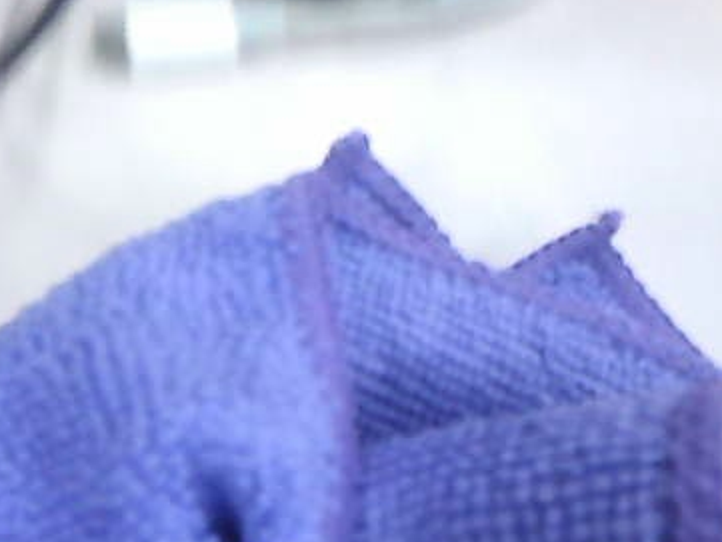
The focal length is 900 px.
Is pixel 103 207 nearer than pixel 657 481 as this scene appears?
No

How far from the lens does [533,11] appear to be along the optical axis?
0.19 metres

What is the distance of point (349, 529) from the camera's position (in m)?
0.07

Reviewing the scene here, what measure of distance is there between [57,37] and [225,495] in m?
0.12

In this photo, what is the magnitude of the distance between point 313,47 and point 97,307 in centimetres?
10.8

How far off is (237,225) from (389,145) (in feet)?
0.27

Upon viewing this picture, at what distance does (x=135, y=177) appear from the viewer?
0.485ft

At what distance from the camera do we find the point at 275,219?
3.28 inches

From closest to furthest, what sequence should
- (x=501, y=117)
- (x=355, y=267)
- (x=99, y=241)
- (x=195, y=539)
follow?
(x=195, y=539)
(x=355, y=267)
(x=99, y=241)
(x=501, y=117)

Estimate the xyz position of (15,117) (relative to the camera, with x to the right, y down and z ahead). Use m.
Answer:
(-0.058, -0.026, 0.152)

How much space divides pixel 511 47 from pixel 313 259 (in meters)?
0.11

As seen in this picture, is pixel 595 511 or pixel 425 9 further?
pixel 425 9

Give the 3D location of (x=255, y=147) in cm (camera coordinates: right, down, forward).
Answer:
(-1.8, -2.1, 15.5)

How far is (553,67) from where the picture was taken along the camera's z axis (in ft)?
0.58

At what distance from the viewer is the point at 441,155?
6.32 inches

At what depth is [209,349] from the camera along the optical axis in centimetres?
7.3

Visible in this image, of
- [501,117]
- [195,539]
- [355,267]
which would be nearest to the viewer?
[195,539]

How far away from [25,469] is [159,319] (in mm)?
16

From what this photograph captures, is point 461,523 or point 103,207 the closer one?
point 461,523

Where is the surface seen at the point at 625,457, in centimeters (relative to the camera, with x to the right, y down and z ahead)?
(2.0, 1.4, 6.9)

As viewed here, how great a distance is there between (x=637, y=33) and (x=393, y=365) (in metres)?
0.12

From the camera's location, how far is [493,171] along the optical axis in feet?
0.53

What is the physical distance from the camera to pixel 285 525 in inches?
2.63
